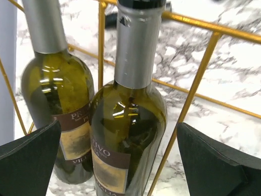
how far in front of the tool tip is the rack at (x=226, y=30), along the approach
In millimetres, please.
29 mm
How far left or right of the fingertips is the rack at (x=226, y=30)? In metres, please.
0.067 m right
